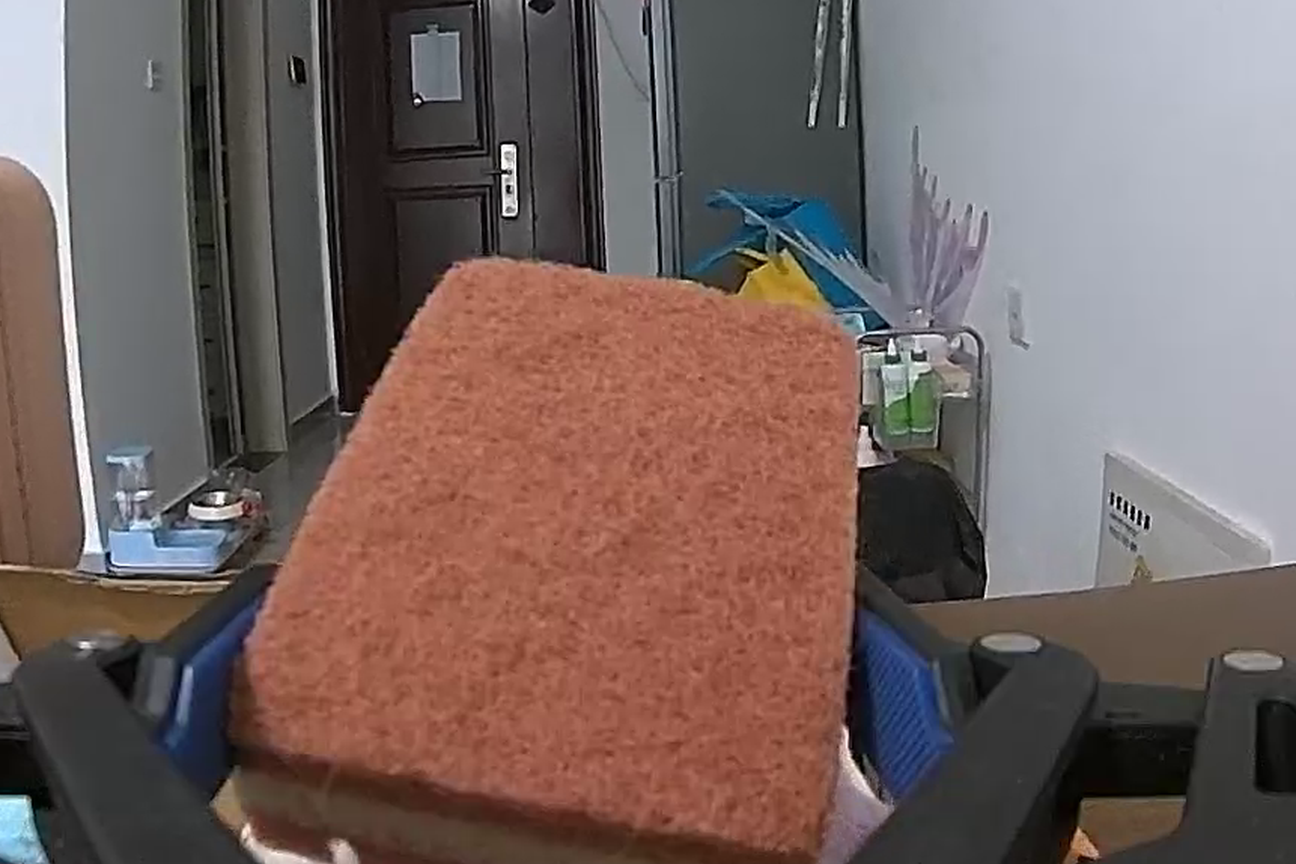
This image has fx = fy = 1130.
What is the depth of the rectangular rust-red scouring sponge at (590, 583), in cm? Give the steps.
Physical size ≈ 6.3 cm
Opposite edges: (290, 547), (851, 615)
Size in the image = √((851 − 290)² + (615 − 547)²) = 565 px
Depth = focal length × physical size / size in the image = 1130 × 6.3 / 565 = 12.6 cm
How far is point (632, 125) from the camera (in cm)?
464.9
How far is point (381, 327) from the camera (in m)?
4.796
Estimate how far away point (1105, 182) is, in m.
1.350
